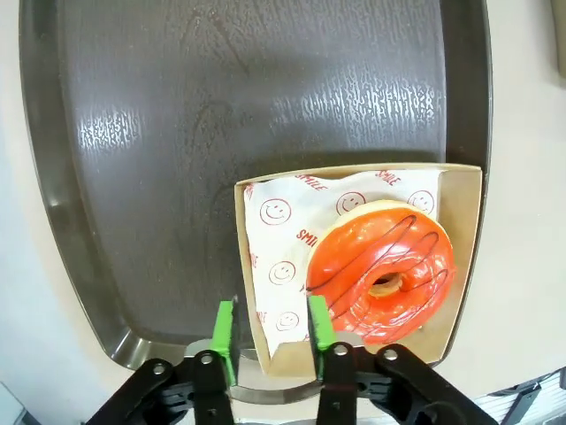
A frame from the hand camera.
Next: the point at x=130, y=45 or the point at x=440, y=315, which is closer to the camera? the point at x=130, y=45
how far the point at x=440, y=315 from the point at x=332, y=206 roughly 111 millimeters
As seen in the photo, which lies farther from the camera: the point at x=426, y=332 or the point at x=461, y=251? the point at x=426, y=332
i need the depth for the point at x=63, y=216 roughly 193 millimeters
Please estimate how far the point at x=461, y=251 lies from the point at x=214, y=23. roughly 195 millimeters
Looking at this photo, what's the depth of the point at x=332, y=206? roughly 171 millimeters
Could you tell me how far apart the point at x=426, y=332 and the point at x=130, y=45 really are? roughly 277 millimeters
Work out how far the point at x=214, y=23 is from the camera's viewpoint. roughly 155 millimeters
